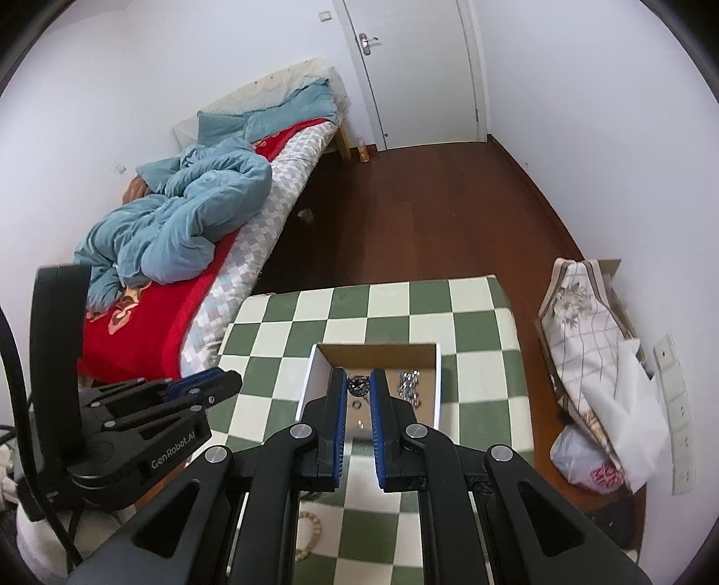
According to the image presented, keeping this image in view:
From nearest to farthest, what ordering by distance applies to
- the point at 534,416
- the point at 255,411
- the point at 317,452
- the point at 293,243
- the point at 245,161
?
the point at 317,452, the point at 255,411, the point at 534,416, the point at 245,161, the point at 293,243

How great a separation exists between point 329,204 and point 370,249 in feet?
1.892

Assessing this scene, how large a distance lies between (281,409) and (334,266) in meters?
0.936

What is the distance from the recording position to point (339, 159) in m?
2.156

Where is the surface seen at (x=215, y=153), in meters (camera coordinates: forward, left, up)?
(1.128, 0.727, 0.781)

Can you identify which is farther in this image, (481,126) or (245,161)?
(481,126)

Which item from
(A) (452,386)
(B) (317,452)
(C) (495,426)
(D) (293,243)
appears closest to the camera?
(B) (317,452)

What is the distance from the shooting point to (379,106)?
173.3cm

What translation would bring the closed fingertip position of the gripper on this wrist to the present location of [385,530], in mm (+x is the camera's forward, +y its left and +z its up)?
(144, -36, -258)

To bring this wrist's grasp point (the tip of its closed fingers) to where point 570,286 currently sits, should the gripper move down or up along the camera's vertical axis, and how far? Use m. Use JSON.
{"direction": "up", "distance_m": 0.088}

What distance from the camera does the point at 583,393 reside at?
48.4 centimetres

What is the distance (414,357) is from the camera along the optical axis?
0.390 meters

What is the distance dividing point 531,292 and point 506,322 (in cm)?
68.7

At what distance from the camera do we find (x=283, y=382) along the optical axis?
454 millimetres

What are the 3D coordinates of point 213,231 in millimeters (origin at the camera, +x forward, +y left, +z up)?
(660, 391, 201)

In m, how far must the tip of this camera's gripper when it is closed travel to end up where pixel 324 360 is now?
0.303

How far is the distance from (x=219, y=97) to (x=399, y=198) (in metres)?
1.800

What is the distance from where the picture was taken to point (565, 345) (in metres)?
0.560

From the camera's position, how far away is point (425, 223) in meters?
1.328

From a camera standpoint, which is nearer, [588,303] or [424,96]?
[588,303]

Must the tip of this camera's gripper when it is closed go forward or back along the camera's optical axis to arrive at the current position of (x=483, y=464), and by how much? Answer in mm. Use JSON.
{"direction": "back", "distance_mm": 71}

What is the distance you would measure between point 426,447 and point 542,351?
3.136 ft

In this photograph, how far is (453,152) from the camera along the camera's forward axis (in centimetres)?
181.0

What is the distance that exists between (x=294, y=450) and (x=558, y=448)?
833mm

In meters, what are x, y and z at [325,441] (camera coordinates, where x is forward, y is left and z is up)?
(0.072, 0.009, -0.039)

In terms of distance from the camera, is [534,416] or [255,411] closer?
[255,411]

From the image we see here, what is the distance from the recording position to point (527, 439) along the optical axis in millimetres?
298
